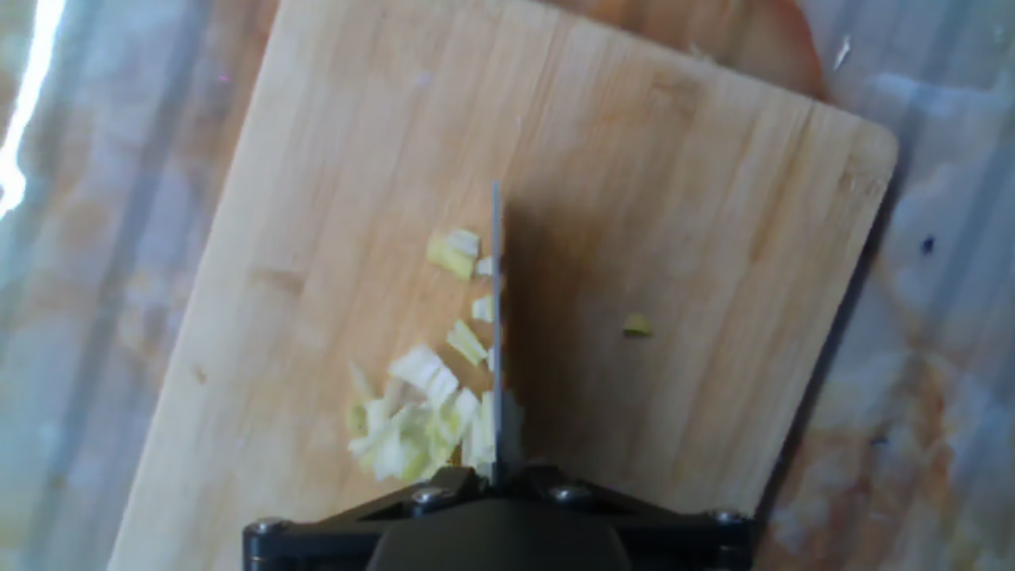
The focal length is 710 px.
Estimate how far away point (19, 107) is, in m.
0.280
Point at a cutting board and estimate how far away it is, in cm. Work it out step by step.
Pixel: (695, 183)
Edges: (207, 249), (787, 429)
Apparent size = √((787 − 207)² + (429 − 249)²) = 607 px
True size ≈ 23.6 cm
Depth = focal length × true size ÷ apparent size = 710 × 23.6 ÷ 607 = 27.6 cm
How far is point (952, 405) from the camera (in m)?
0.303
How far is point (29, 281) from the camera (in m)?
0.290
